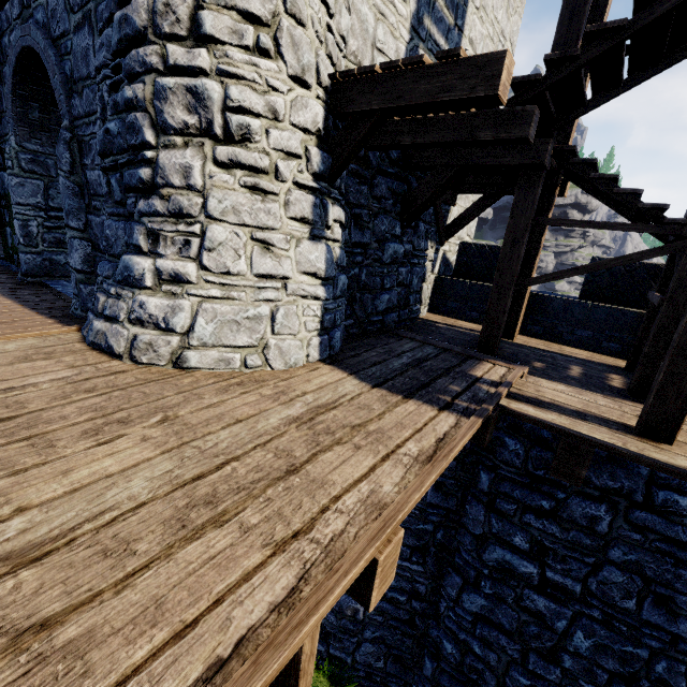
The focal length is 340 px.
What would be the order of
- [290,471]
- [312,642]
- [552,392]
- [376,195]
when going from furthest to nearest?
1. [376,195]
2. [552,392]
3. [312,642]
4. [290,471]

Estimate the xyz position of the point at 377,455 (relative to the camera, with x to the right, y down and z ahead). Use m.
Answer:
(0.28, 0.94, 2.88)

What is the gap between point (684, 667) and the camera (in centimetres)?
379

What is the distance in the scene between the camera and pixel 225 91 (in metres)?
3.40

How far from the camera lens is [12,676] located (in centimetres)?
130

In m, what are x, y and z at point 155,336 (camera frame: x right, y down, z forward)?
(-2.13, -0.08, 3.89)

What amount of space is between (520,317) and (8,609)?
817cm

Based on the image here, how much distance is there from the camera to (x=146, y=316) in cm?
391

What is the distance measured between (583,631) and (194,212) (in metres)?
6.67

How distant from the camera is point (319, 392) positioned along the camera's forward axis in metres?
3.88

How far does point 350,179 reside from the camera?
5.40m

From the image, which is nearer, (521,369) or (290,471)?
(290,471)

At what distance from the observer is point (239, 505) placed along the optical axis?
2240 millimetres

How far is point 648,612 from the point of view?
388 centimetres

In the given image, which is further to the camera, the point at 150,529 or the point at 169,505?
the point at 169,505

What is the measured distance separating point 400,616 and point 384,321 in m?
5.01

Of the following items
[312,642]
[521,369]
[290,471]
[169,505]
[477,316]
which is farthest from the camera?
[477,316]

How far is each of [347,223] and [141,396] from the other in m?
3.93

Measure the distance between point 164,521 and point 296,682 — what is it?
2.06m

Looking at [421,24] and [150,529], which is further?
[421,24]

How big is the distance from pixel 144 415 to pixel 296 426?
134 centimetres

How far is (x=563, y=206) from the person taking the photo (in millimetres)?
74000

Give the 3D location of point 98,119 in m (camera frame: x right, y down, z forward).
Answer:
(-3.37, -3.07, 4.72)
